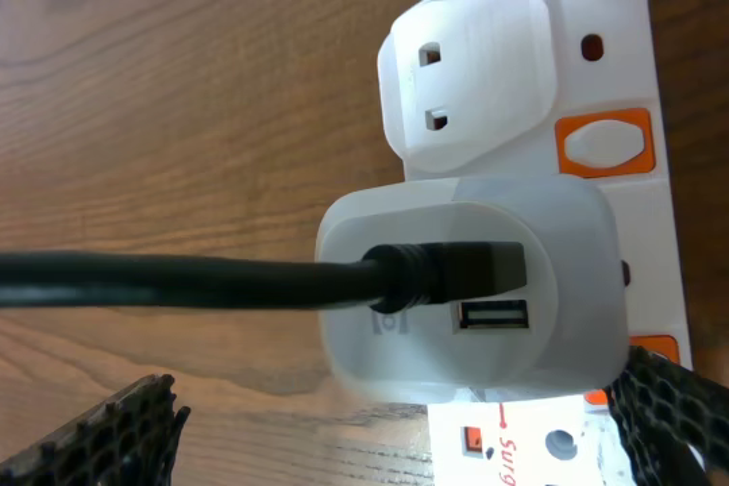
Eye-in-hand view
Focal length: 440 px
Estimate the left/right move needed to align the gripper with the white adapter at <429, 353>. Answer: Right 1.2 cm
